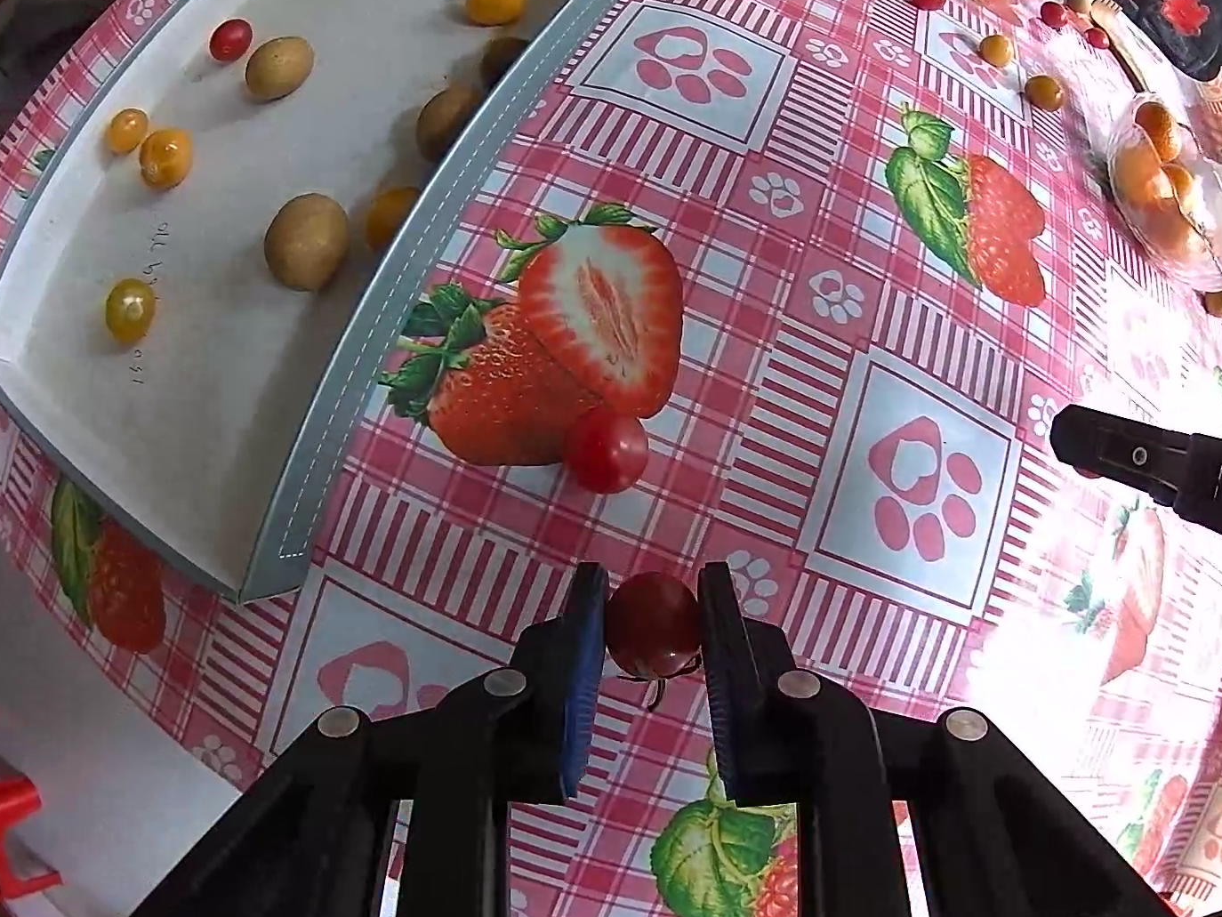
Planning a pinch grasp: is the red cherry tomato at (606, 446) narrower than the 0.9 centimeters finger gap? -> no
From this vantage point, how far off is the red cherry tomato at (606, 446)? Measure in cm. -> 13.0 centimeters
